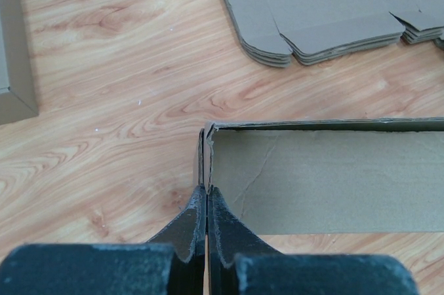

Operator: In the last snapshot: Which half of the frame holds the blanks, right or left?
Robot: Right
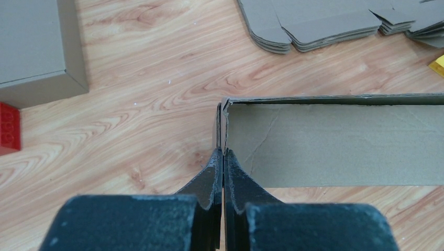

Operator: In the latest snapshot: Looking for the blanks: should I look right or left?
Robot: Right
